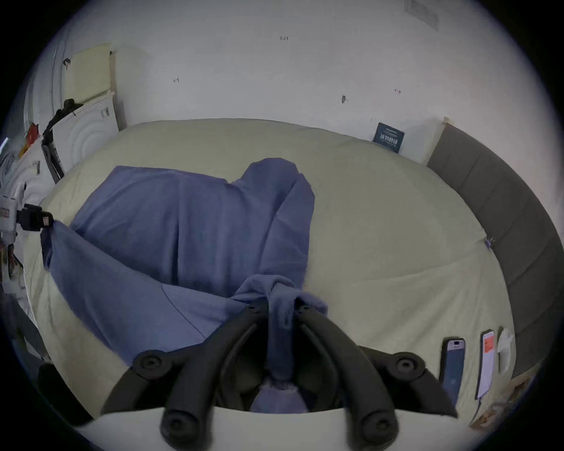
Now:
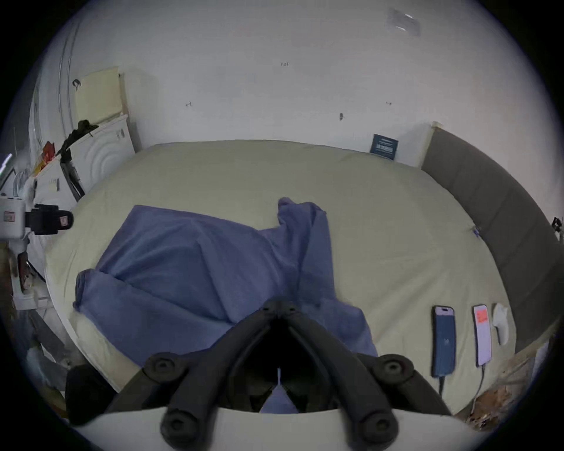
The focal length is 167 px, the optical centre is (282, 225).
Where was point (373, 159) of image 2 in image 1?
[376, 149]
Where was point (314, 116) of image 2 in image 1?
[313, 97]
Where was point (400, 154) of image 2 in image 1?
[405, 148]
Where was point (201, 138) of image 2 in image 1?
[188, 117]
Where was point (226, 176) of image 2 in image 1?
[199, 154]
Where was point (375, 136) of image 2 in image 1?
[380, 124]
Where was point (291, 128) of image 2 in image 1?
[286, 108]
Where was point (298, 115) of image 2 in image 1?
[295, 94]
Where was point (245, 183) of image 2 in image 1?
[219, 161]
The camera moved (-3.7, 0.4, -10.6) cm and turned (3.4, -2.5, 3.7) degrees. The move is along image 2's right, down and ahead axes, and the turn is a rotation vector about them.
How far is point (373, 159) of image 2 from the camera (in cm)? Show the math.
Same point in image 1: (376, 149)
Lens distortion: too large to triangulate
Depth ≈ 76.0 cm
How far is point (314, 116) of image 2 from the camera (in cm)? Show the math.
Same point in image 1: (313, 97)
Lens distortion: too large to triangulate
Depth ≈ 80.8 cm
